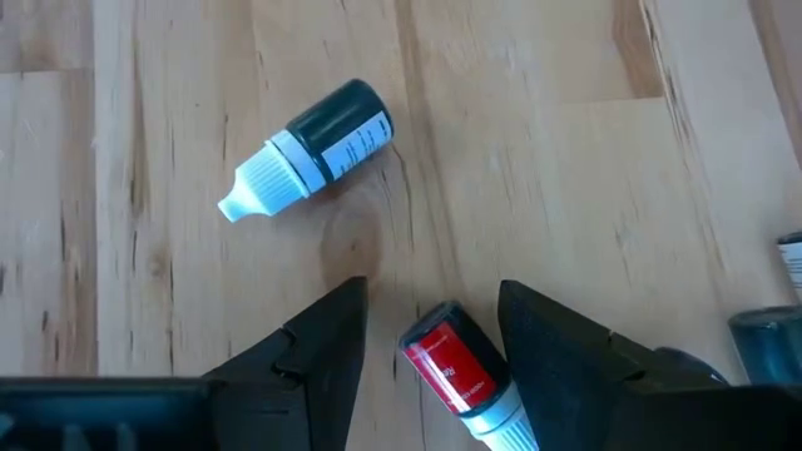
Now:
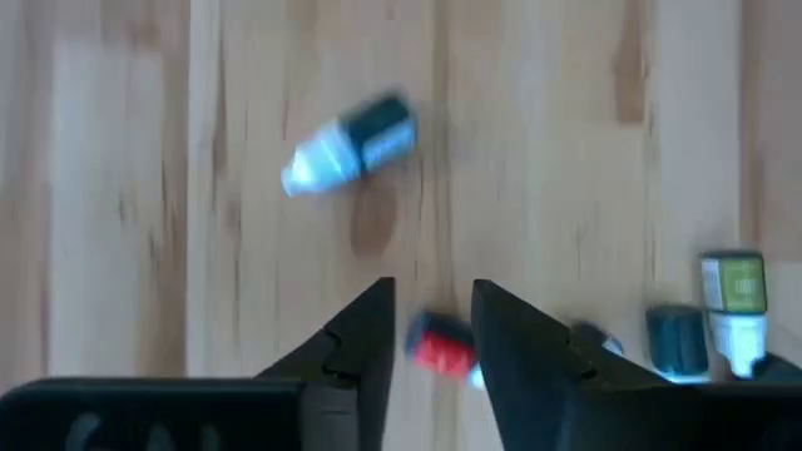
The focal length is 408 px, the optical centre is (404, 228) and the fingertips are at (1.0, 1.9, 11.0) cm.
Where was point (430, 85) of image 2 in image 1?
[401, 79]
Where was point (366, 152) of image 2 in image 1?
[328, 153]
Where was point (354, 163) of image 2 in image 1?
[315, 172]
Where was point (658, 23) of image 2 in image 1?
out of view
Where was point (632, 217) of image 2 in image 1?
[679, 204]
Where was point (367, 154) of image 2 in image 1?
[330, 156]
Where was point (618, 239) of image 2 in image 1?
[669, 234]
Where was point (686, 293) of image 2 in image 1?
[771, 292]
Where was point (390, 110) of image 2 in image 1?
[352, 98]
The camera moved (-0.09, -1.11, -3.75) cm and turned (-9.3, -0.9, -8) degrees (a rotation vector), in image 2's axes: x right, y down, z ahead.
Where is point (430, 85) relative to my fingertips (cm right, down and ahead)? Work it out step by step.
In image 1: (401, 79)
Lens distortion: small
Without the rotation = (401, 79) rotated by (9.3, 0.9, 8) degrees = (435, 0)
Shift in y = 0 − 85 = -85 px
Pixels from centre = 0 − 228 = -228 px
Depth = (focal length × move down − pixels from centre × move ahead) / shift = (408 × (-1.11) − (-228) × (-3.75)) / (-85) = (-452.88 − 855) / (-85) = -1307.88 / (-85) = 15.4 cm
Right of the camera = (x − centre x) × depth / focal length = (430 − 404) × 15.4 / 408 = 1.0 cm
Down from the camera = (y − centre y) × depth / focal length = (85 − 228) × 15.4 / 408 = -5.4 cm
From the fingertips = (right, down, depth) − fingertips = (1.0, -5.4, 15.4) − (1.0, 1.9, 11.0) = (0.0, -7.3, 4.4) cm
Would closing now pinch that exact spot? no
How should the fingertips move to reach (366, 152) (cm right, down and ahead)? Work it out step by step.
In image 1: (328, 153)
Lens distortion: small
Without the rotation = (328, 153) rotated by (9.3, 0.9, 8) degrees = (348, 72)
Shift in y = 72 − 152 = -80 px
Pixels from centre = 72 − 228 = -156 px
Depth = (focal length × move down − pixels from centre × move ahead) / shift = (408 × (-1.11) − (-156) × (-3.75)) / (-80) = (-452.88 − 585) / (-80) = -1037.88 / (-80) = 13.0 cm
Right of the camera = (x − centre x) × depth / focal length = (366 − 404) × 13.0 / 408 = -1.2 cm
Down from the camera = (y − centre y) × depth / focal length = (152 − 228) × 13.0 / 408 = -2.4 cm
From the fingertips = (right, down, depth) − fingertips = (-1.2, -2.4, 13.0) − (1.0, 1.9, 11.0) = (-2.2, -4.3, 2.0) cm
Would closing now pinch that exact spot? no
